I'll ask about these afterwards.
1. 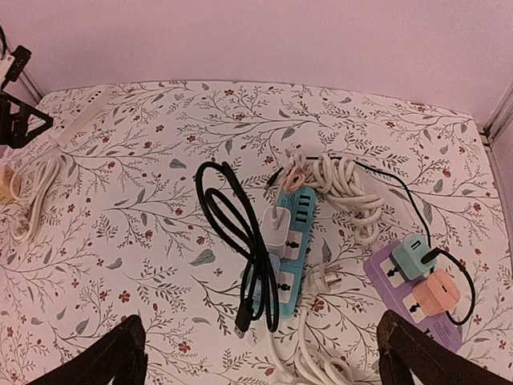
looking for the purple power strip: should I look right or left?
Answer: right
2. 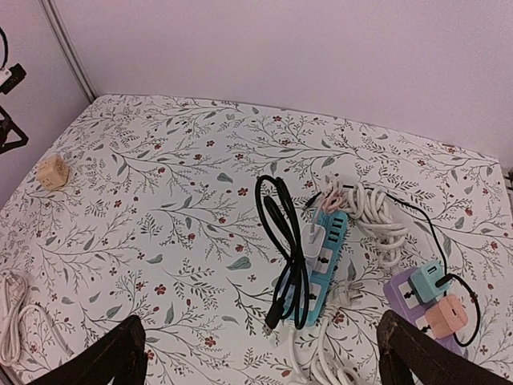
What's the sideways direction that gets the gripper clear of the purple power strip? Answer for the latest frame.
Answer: left
